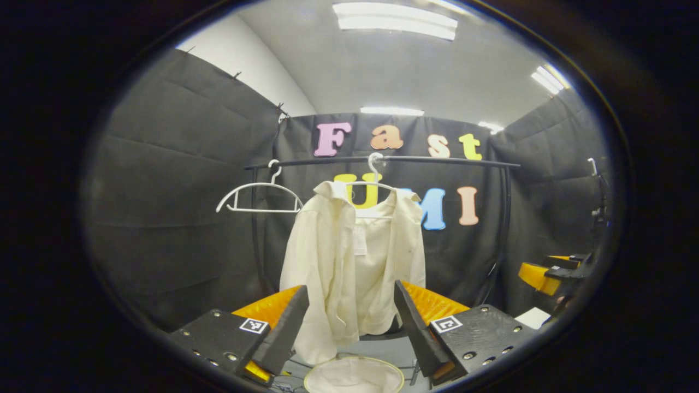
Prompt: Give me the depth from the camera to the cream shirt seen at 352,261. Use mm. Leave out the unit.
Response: 395

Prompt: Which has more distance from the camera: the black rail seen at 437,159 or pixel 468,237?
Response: pixel 468,237

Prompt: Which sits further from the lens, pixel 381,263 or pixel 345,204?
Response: pixel 381,263

